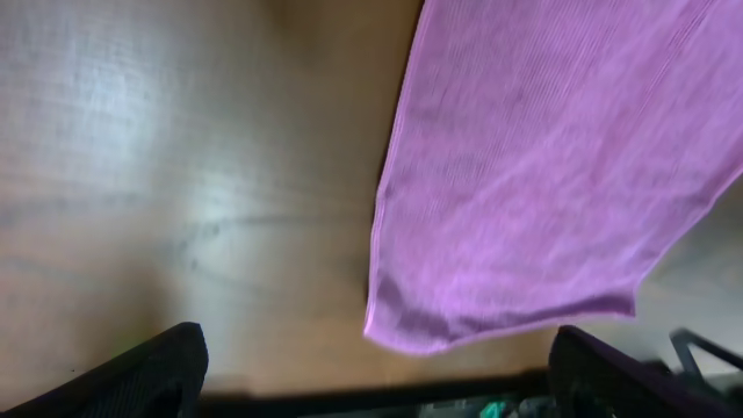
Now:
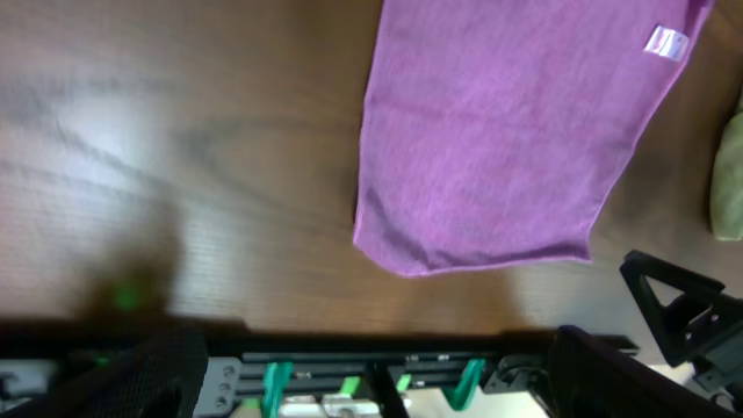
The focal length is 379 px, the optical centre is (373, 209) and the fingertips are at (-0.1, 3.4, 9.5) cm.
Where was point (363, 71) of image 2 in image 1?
[377, 158]
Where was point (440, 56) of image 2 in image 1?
[478, 132]
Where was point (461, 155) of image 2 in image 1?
[496, 229]
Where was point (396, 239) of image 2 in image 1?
[413, 321]
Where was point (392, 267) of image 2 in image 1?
[408, 352]
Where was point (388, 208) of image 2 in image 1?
[406, 288]
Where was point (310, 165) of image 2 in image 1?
[313, 257]
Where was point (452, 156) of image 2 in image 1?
[484, 232]
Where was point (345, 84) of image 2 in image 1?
[353, 174]
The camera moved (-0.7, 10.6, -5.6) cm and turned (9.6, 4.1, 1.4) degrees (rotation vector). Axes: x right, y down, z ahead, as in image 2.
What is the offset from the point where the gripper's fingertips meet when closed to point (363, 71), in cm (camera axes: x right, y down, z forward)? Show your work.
Match in image 1: (377, 158)
Lens distortion: small
With the camera's turn undone = (377, 158) rotated by (-9.6, -4.1, -1.4) degrees = (349, 222)
Parallax in y = 222 - 71 = 151 px
Pixels from centre = 222 - 209 = 13 px
Depth = (focal length * move down - pixels from centre * move ahead) / parallax = (379 * 10.6 - 13 * (-5.6)) / 151 = (4017.4 - (-72.8)) / 151 = 4090.2 / 151 = 27.1 cm
Right of the camera = (x - centre x) * depth / focal length = (363 - 373) * 27.1 / 379 = -0.7 cm
Down from the camera = (y - centre y) * depth / focal length = (71 - 209) * 27.1 / 379 = -9.9 cm
From the fingertips = (right, down, depth) - fingertips = (-0.7, -9.9, 27.1) - (-0.1, 3.4, 9.5) = (-0.6, -13.3, 17.6) cm
Would the fingertips close on that exact spot? no
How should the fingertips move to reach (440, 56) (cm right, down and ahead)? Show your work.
Match in image 1: (478, 132)
Lens distortion: small
With the camera's turn undone = (478, 132) rotated by (-9.6, -4.1, -1.4) degrees = (446, 195)
Parallax in y = 195 - 56 = 139 px
Pixels from centre = 195 - 209 = -14 px
Depth = (focal length * move down - pixels from centre * move ahead) / parallax = (379 * 10.6 - (-14) * (-5.6)) / 139 = (4017.4 - 78.4) / 139 = 3939 / 139 = 28.3 cm
Right of the camera: about 5.0 cm
Down from the camera: about -11.6 cm
From the fingertips = (right, down, depth) - fingertips = (5.0, -11.6, 28.3) - (-0.1, 3.4, 9.5) = (5.1, -15.0, 18.8) cm
Would the fingertips close on that exact spot? no
